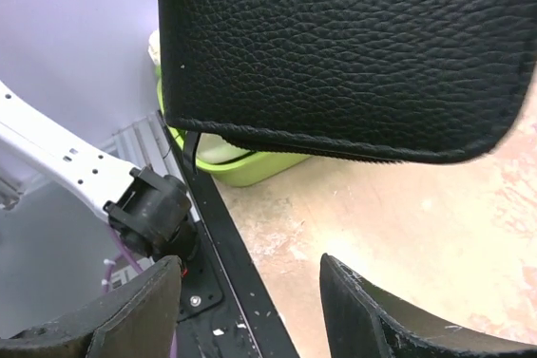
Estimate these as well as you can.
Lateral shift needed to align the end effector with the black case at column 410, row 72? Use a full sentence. Measured sideways from the fingers, the position of the black case at column 410, row 72 is 4.1 centimetres right.
